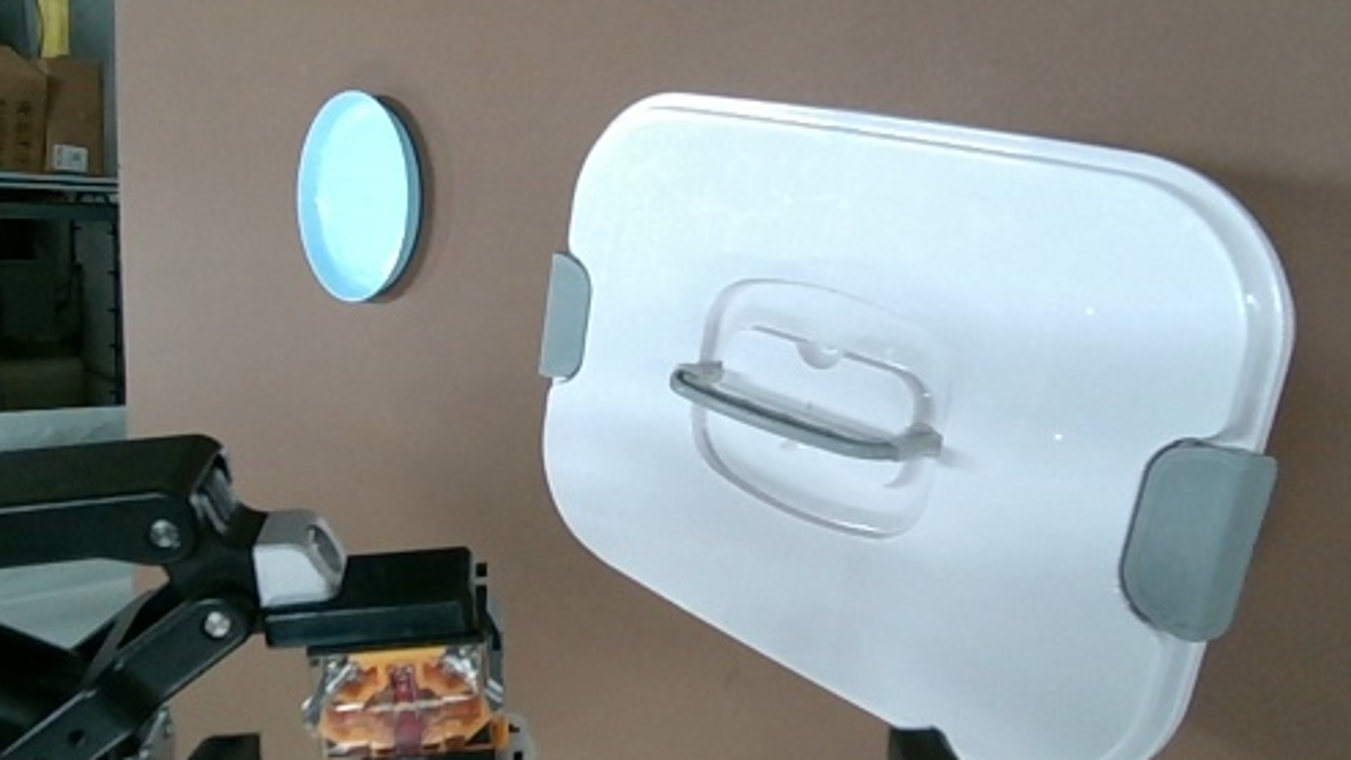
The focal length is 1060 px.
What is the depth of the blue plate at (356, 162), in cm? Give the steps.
Physical size ≈ 18.1 cm
Edge pixels: (360, 94), (360, 299)
Size in pixels = 299 − 94 = 205 px
Depth = focal length × physical size / size in pixels = 1060 × 18.1 / 205 = 93.6 cm
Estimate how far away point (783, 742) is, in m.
0.67
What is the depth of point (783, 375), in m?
0.46
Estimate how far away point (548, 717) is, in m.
0.83
